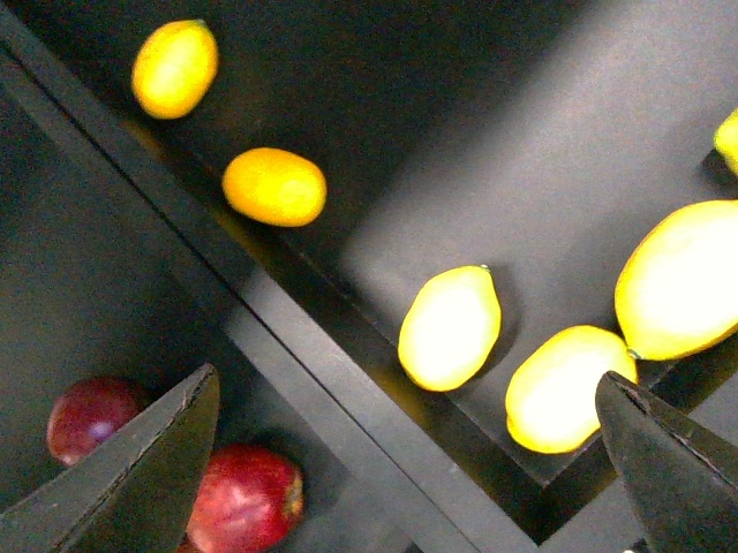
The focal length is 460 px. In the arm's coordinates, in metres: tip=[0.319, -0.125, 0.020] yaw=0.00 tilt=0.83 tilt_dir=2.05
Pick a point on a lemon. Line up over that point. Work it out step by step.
Lemon: pixel (449, 327)
Spot straight below the gripper: (520, 377)
Error right in the picture ≈ -0.037 m
Error up in the picture ≈ 0.028 m
Picture right, in the arm's axes = (cos(yaw), sin(yaw)) = (cos(0.00), sin(0.00)) = (1.000, 0.000)
Picture up, in the arm's axes = (-sin(yaw), cos(yaw)) = (0.000, 1.000)
Move = error right · picture right + error up · picture up = -0.037 · (1.000, 0.000) + 0.028 · (0.000, 1.000) = (-0.037, 0.028) m
New position = tip + move = (0.319, -0.125) + (-0.037, 0.028) = (0.282, -0.097) m
Length of the move = √((-0.037)² + 0.028²) = 0.046 m
Lined up to begin with (within 0.02 m)? 0.046 ≥ 0.02, so no
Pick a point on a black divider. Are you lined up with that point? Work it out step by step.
Black divider: pixel (311, 347)
Spot straight below the gripper: (520, 377)
Error right in the picture ≈ -0.118 m
Error up in the picture ≈ 0.016 m
Picture right, in the arm's axes = (cos(yaw), sin(yaw)) = (cos(0.00), sin(0.00)) = (1.000, 0.000)
Picture up, in the arm's axes = (-sin(yaw), cos(yaw)) = (0.000, 1.000)
Move = error right · picture right + error up · picture up = -0.118 · (1.000, 0.000) + 0.016 · (0.000, 1.000) = (-0.118, 0.016) m
New position = tip + move = (0.319, -0.125) + (-0.118, 0.016) = (0.201, -0.109) m
Length of the move = √((-0.118)² + 0.016²) = 0.119 m
Lined up (within 0.02 m)? 0.119 ≥ 0.02, so no
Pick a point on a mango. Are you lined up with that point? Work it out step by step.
Mango: pixel (275, 187)
Spot straight below the gripper: (520, 377)
Error right in the picture ≈ -0.157 m
Error up in the picture ≈ 0.129 m
Picture right, in the arm's axes = (cos(yaw), sin(yaw)) = (cos(0.00), sin(0.00)) = (1.000, 0.000)
Picture up, in the arm's axes = (-sin(yaw), cos(yaw)) = (0.000, 1.000)
Move = error right · picture right + error up · picture up = -0.157 · (1.000, 0.000) + 0.129 · (0.000, 1.000) = (-0.157, 0.129) m
New position = tip + move = (0.319, -0.125) + (-0.157, 0.129) = (0.162, 0.004) m
Length of the move = √((-0.157)² + 0.129²) = 0.203 m
Lined up (within 0.02 m)? 0.203 ≥ 0.02, so no
